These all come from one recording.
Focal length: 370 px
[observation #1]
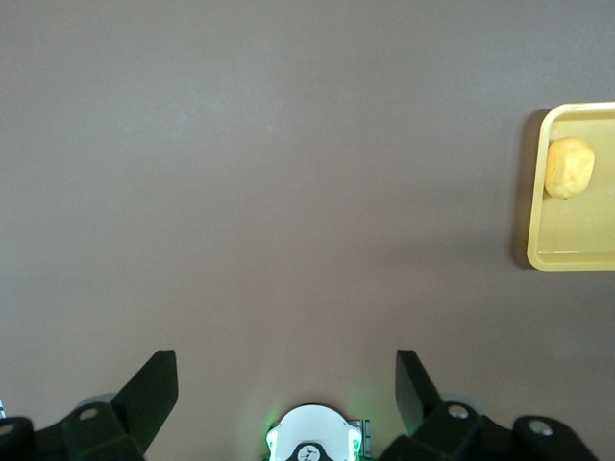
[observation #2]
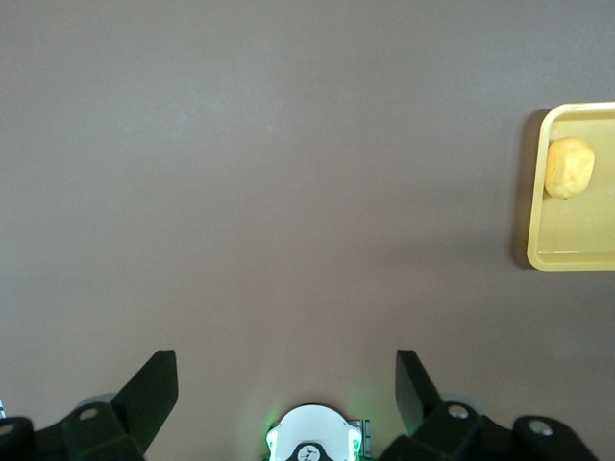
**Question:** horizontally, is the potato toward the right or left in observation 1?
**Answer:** right

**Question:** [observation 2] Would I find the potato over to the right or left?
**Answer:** right

